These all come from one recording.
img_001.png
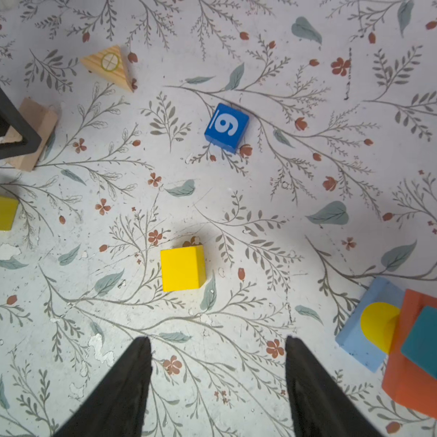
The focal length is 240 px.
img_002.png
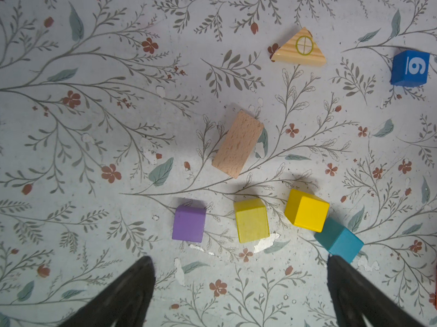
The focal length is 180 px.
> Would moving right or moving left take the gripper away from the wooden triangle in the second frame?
Left.
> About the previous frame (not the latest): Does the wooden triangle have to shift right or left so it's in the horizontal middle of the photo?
Right.
